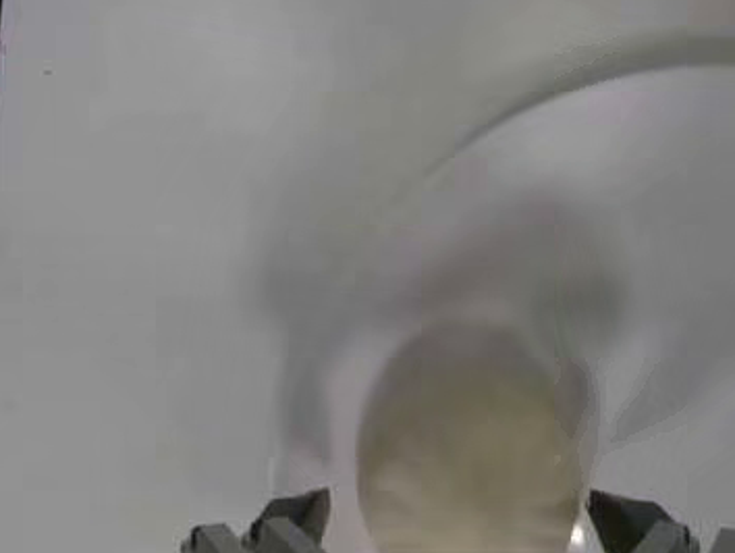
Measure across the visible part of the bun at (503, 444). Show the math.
Real size: about 9.0 cm
Edge pixels: (356, 444), (594, 444)
Apparent size = 594 - 356 = 238 px
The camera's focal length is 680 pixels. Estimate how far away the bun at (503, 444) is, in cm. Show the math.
Distance = focal length * real size / apparent size = 680 * 9.0 / 238 = 25.7 cm
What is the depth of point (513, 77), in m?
0.26
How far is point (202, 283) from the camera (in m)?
0.27
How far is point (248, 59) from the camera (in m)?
0.27
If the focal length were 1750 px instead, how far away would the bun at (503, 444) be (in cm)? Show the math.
Distance = focal length * real size / apparent size = 1750 * 9.0 / 238 = 66.2 cm
